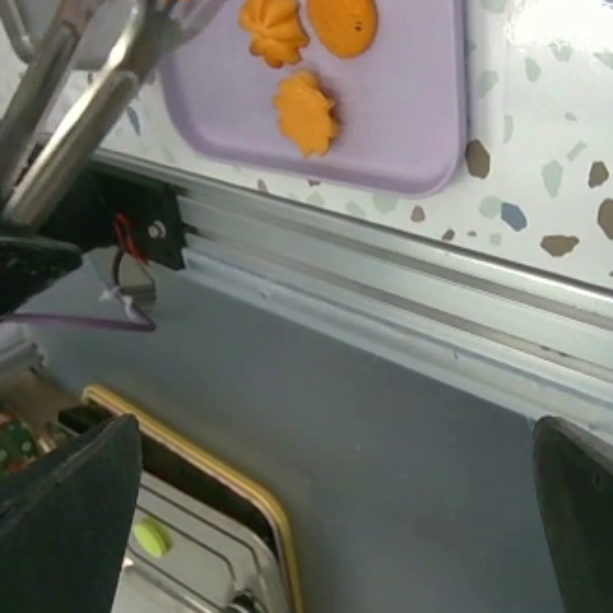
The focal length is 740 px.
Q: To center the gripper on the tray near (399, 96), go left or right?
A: Right
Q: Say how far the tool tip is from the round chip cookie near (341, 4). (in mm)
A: ~266mm
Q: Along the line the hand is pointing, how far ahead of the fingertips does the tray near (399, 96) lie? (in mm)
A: ~242mm
